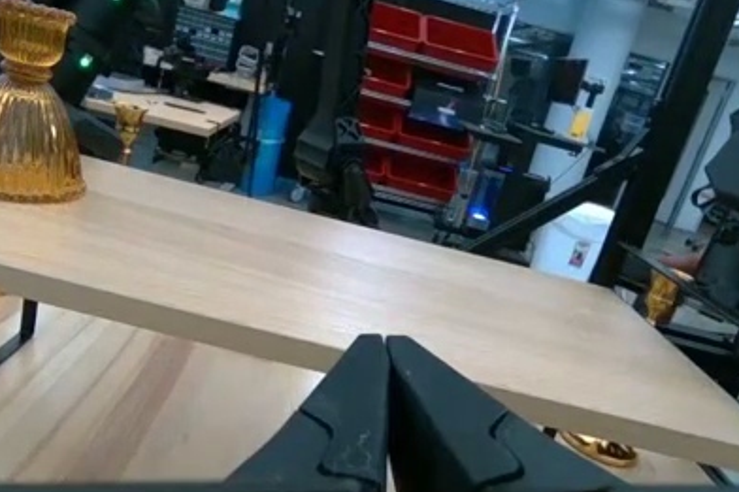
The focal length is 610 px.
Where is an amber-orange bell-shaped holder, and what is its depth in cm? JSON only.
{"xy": [14, 149], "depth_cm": 28.9}
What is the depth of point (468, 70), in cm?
401.7
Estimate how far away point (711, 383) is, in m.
0.293
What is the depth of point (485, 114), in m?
4.053
